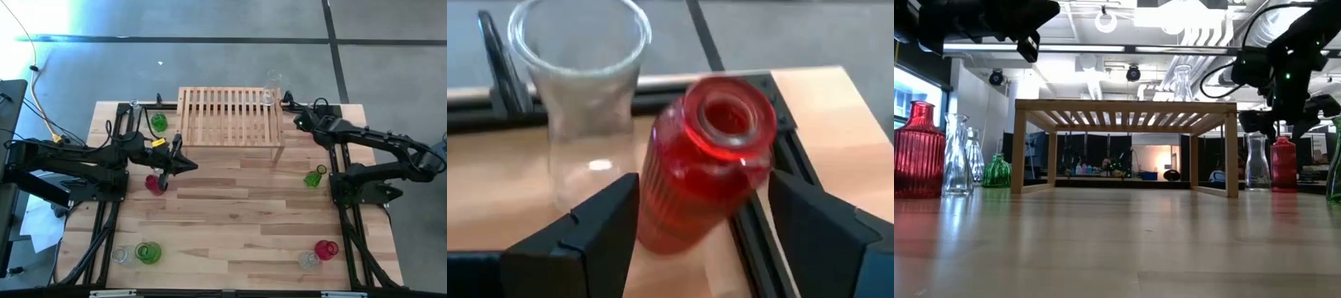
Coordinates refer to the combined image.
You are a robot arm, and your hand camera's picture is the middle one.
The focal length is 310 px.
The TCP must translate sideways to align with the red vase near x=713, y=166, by 0.2 centimetres right.
